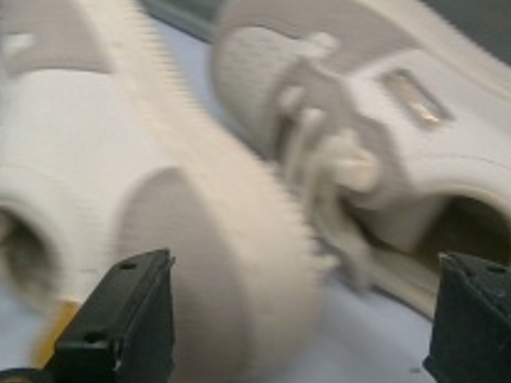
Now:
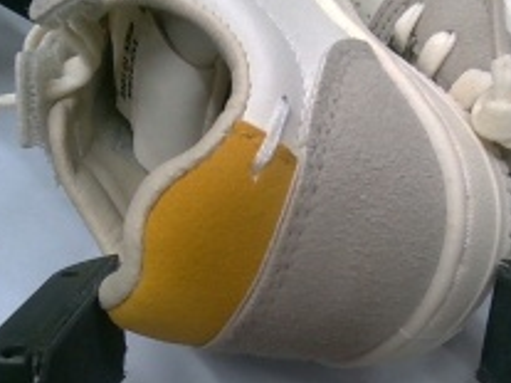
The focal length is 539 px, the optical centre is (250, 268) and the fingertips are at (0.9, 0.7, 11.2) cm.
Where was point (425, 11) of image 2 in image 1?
[303, 92]
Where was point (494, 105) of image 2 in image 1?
[346, 162]
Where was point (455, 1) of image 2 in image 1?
[322, 86]
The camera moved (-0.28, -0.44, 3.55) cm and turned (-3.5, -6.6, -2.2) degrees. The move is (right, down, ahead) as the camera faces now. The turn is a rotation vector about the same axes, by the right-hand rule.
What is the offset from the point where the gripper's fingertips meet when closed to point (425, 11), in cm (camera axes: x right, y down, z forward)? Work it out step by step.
Same point in image 1: (303, 92)
Lens distortion: small
Without the rotation = (303, 92) rotated by (3.5, 6.6, 2.2) degrees = (376, 54)
Disparity in x = 376 - 425 = -49 px
Pixels from centre = 376 - 250 = 126 px
Depth = (focal length × move right - pixels from centre × move ahead) / disparity = (539 × (-0.28) - 126 × 3.55) / (-49) = (-150.92 - 447.3) / (-49) = -598.22 / (-49) = 12.2 cm
Right of the camera = (x - centre x) × depth / focal length = (425 - 250) × 12.2 / 539 = 4.0 cm
Down from the camera = (y - centre y) × depth / focal length = (11 - 268) × 12.2 / 539 = -5.8 cm
From the fingertips = (right, down, depth) - fingertips = (4.0, -5.8, 12.2) - (0.9, 0.7, 11.2) = (3.1, -6.5, 1.0) cm
If I closed now, would that point be between the fingertips? no
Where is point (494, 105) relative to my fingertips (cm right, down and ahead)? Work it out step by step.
Same point in image 1: (346, 162)
Lens distortion: small
Without the rotation = (346, 162) rotated by (3.5, 6.6, 2.2) degrees = (418, 129)
Disparity in x = 418 - 494 = -76 px
Pixels from centre = 418 - 250 = 168 px
Depth = (focal length × move right - pixels from centre × move ahead) / disparity = (539 × (-0.28) - 168 × 3.55) / (-76) = (-150.92 - 596.4) / (-76) = -747.32 / (-76) = 9.8 cm
Right of the camera = (x - centre x) × depth / focal length = (494 - 250) × 9.8 / 539 = 4.4 cm
Down from the camera = (y - centre y) × depth / focal length = (105 - 268) × 9.8 / 539 = -3.0 cm
From the fingertips = (right, down, depth) - fingertips = (4.4, -3.0, 9.8) - (0.9, 0.7, 11.2) = (3.5, -3.7, -1.4) cm
If I closed now, would that point be between the fingertips? no
